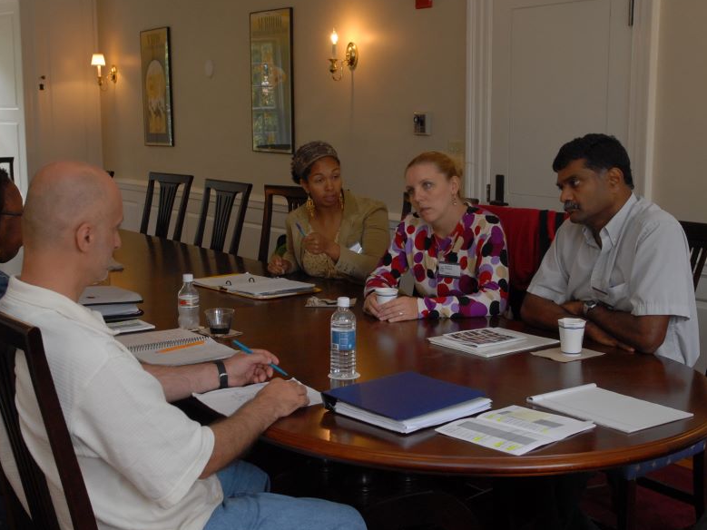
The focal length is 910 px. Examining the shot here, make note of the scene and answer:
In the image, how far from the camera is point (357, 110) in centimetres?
541

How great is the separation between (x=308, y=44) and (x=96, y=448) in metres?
4.60

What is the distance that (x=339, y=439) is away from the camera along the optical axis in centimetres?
172

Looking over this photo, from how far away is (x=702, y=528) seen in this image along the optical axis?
1.86 metres

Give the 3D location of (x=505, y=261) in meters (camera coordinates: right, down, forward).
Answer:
(0.48, -0.01, 2.90)

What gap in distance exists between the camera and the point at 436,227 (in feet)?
9.87

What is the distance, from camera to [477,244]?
291cm

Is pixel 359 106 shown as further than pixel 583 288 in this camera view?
Yes

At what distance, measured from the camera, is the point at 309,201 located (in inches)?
150

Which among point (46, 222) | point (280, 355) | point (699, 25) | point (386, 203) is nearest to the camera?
point (46, 222)

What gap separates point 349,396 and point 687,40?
98.5 inches

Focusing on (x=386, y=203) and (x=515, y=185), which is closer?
(x=515, y=185)

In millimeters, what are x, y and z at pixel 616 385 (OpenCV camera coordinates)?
(591, 270, 2049)

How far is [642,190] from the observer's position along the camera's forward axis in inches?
151

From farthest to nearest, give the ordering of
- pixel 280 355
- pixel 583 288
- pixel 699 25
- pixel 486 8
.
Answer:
pixel 486 8
pixel 699 25
pixel 583 288
pixel 280 355

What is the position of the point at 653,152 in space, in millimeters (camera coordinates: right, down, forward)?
(1246, -465, 3789)

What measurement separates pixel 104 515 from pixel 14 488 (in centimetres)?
26

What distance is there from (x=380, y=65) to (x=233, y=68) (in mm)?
1670

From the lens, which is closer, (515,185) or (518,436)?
(518,436)

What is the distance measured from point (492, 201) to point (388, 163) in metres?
0.85

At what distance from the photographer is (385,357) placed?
2.29 metres

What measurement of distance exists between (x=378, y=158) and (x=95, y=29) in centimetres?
410

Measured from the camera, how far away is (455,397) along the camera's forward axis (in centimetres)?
184
